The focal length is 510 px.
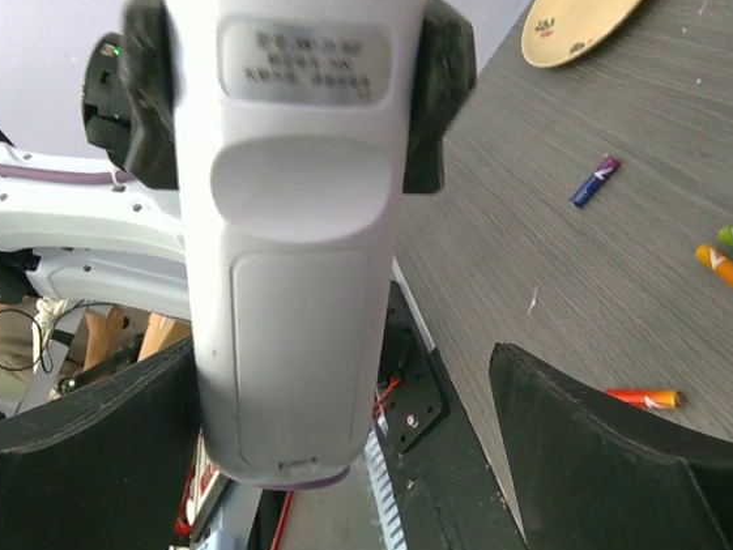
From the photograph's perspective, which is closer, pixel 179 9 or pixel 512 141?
pixel 179 9

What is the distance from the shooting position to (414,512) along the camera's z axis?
1.346 feet

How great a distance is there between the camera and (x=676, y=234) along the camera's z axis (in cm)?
31.9

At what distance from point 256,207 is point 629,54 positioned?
0.426 m

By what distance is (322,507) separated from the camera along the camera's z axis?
526 mm

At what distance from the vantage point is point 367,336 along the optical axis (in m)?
0.113

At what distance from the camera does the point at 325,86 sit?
0.085m

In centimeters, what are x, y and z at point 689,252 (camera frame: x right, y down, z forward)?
(19.3, -1.3, 30.7)

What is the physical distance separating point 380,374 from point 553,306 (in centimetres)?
18.2

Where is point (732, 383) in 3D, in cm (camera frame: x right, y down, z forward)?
(18.7, 5.6, 26.1)

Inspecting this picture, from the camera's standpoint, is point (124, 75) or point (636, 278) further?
point (636, 278)

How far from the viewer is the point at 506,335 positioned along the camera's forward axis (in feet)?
1.337

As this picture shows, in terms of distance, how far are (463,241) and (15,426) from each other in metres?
0.456

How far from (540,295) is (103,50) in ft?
1.058

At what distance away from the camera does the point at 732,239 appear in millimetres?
279

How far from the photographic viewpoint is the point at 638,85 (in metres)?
0.392

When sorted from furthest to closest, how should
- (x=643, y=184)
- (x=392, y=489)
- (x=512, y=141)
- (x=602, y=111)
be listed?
(x=512, y=141) → (x=392, y=489) → (x=602, y=111) → (x=643, y=184)

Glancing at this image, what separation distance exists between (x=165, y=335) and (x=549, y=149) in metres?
0.698

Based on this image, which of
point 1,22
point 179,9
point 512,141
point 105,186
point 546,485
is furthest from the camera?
point 1,22

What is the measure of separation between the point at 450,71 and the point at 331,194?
3.0 cm

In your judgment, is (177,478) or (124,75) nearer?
(124,75)

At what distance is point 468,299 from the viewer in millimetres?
464

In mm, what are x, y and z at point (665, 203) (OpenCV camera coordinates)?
(194, -46, 333)
